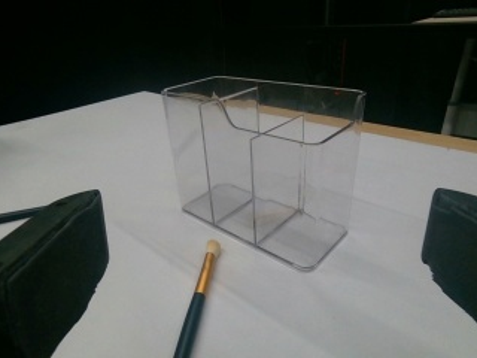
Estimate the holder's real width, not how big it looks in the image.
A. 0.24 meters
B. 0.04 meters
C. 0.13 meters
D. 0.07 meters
C. 0.13 meters
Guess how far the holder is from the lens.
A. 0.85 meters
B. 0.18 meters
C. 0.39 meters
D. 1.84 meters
B. 0.18 meters
